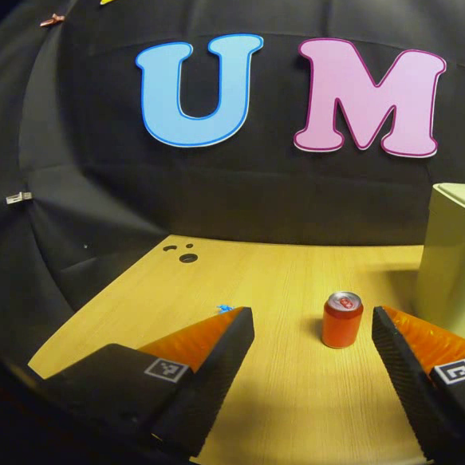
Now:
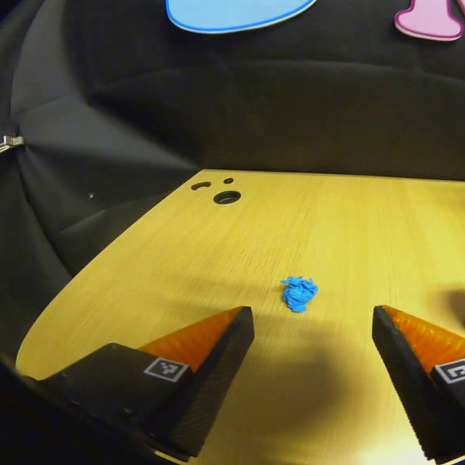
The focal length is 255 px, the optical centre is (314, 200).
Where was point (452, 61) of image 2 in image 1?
[337, 165]
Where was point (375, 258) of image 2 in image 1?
[272, 299]
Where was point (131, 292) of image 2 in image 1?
[131, 313]
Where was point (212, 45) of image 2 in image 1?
[174, 151]
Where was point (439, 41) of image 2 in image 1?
[325, 152]
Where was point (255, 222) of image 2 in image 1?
[209, 277]
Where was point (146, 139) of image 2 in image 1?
[130, 210]
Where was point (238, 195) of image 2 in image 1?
[196, 257]
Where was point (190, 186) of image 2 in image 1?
[162, 247]
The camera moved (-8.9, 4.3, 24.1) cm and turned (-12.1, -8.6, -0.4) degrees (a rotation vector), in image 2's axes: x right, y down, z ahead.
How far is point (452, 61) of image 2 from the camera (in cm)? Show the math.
In image 1: (337, 165)
Lens distortion: too large to triangulate
Depth ≈ 32.7 cm
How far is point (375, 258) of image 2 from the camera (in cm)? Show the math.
In image 1: (272, 299)
Lens distortion: too large to triangulate
Depth ≈ 31.6 cm
